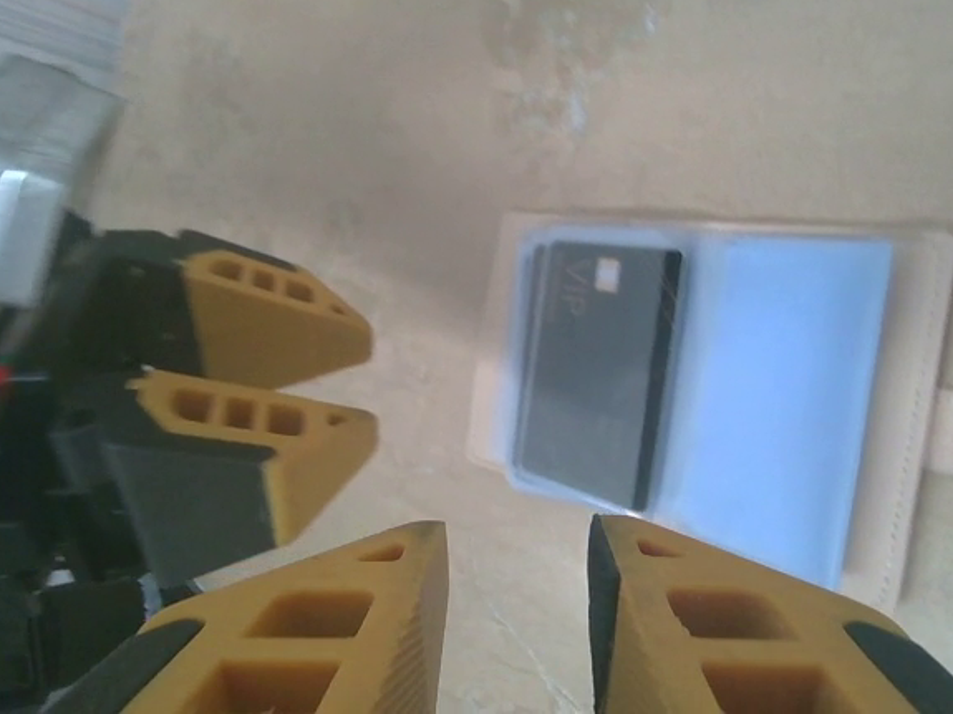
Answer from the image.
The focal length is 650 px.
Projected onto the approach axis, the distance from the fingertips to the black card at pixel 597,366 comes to 0.126 metres.
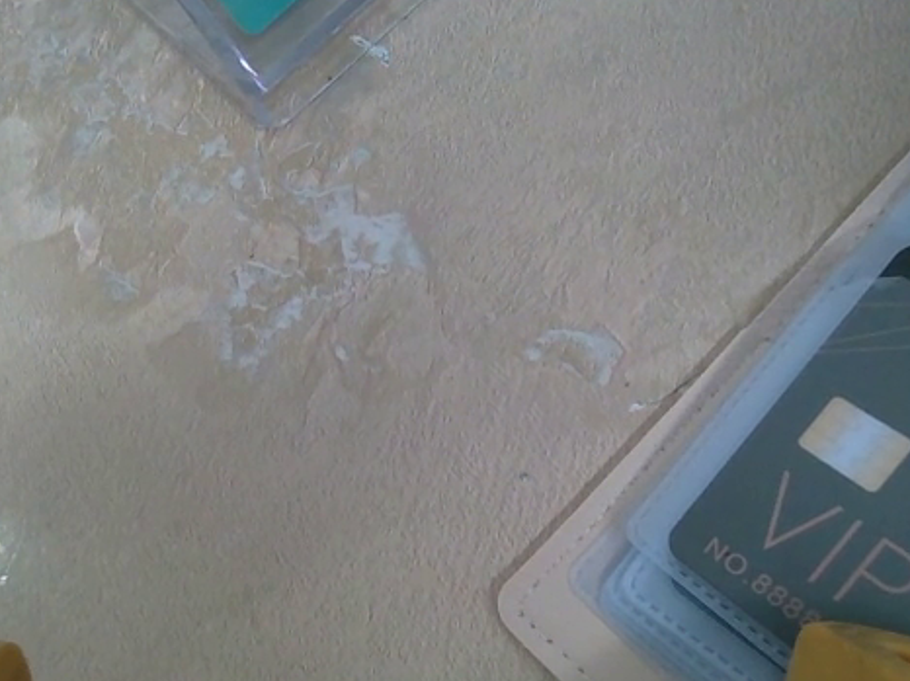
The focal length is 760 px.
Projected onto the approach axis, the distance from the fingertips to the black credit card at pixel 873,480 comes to 0.016 metres.
